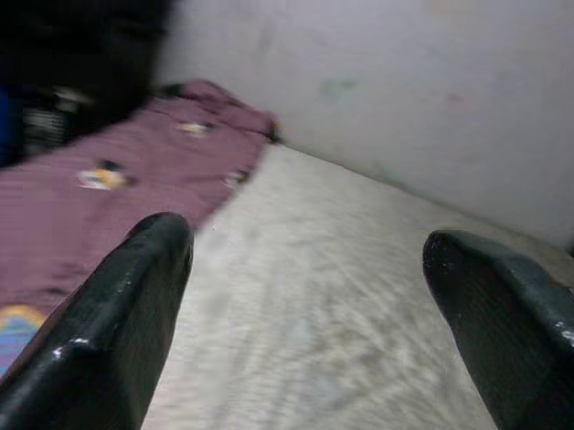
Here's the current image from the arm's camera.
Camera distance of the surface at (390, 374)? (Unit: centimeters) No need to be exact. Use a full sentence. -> The surface at (390, 374) sits 61 cm from the camera.
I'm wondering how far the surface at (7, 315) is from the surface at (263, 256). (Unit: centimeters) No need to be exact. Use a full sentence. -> From the surface at (263, 256) to the surface at (7, 315) it is 44 cm.
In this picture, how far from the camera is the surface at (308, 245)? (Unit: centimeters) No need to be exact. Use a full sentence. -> From the lens, the surface at (308, 245) is about 88 cm away.
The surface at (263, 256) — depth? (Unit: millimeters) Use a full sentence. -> The surface at (263, 256) sits 782 mm from the camera.
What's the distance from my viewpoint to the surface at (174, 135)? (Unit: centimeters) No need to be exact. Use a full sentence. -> The distance from the camera to the surface at (174, 135) is 108 cm.
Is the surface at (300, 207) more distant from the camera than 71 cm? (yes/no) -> yes
